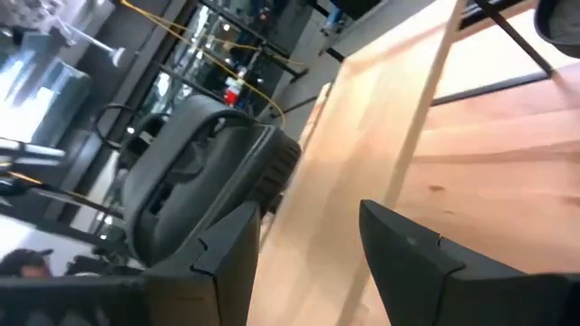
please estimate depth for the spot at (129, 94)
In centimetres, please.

I'd say 462.7cm.

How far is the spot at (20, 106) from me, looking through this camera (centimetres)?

Approximately 300.6cm.

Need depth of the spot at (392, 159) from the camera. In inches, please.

9.5in from the camera.

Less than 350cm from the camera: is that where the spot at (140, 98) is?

No.

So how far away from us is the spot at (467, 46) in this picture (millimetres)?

About 455mm from the camera.

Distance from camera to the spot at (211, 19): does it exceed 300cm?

Yes.

